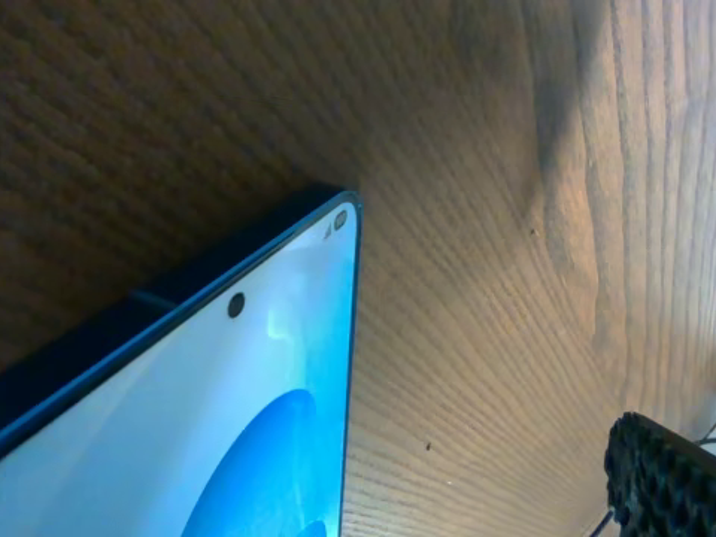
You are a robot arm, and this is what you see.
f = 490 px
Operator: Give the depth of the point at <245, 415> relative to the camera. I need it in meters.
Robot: 0.092
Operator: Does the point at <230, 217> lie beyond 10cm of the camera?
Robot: Nope.
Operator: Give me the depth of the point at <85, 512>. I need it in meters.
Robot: 0.075
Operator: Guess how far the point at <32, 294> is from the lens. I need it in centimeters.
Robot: 7.5
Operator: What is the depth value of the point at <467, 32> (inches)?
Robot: 3.7
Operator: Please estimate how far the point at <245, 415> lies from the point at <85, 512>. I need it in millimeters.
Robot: 28
